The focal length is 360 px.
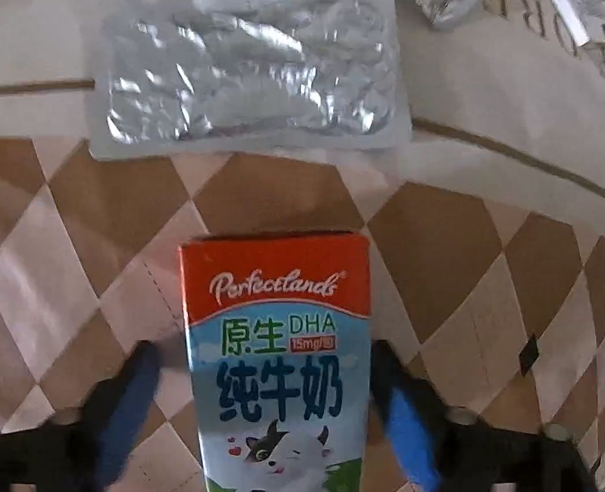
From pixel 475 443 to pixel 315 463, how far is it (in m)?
0.052

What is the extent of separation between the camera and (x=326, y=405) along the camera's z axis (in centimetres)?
9.7

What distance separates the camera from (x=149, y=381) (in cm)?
10.3

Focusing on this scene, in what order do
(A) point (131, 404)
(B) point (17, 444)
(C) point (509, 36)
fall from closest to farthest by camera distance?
(B) point (17, 444), (A) point (131, 404), (C) point (509, 36)

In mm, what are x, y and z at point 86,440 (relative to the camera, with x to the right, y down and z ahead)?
(-48, 45, 61)

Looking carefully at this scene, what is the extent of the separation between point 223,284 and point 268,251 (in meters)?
0.015

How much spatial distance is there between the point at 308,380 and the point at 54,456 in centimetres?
7.0

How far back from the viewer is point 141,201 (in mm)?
113

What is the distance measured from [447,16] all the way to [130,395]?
6.33 inches

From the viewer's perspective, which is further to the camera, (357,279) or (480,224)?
(480,224)

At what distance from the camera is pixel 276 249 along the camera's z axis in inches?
3.70

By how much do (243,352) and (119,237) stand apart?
2.39 inches

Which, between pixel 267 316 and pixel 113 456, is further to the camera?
pixel 267 316

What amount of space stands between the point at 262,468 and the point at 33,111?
157 millimetres

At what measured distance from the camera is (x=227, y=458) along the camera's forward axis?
0.310 feet

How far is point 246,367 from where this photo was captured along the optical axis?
0.094m

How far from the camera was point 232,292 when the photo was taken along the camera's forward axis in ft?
0.306

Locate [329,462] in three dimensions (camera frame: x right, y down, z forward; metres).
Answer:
(0.010, 0.068, 0.098)

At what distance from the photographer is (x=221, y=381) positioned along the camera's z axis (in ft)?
0.308

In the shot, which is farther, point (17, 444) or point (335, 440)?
point (335, 440)

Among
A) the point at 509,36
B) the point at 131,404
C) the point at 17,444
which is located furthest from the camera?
the point at 509,36

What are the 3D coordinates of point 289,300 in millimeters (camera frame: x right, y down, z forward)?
(-3, 15, 95)

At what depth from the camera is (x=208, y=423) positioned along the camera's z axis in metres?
0.094
